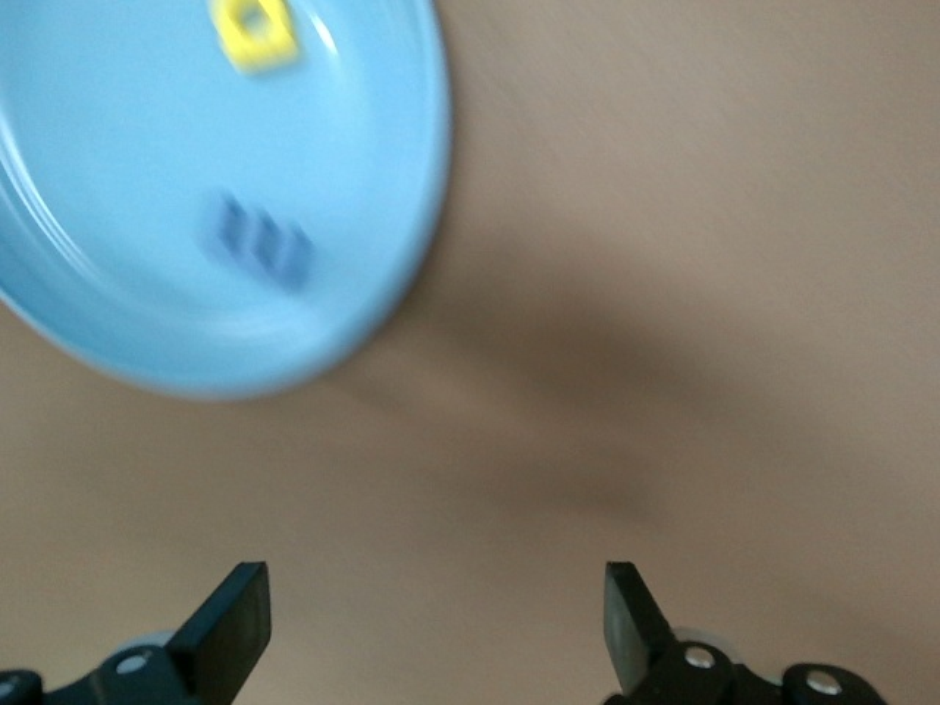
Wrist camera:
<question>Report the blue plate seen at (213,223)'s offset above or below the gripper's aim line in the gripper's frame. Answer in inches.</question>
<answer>up 4.2 in</answer>
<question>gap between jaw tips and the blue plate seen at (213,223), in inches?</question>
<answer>5.8 in</answer>
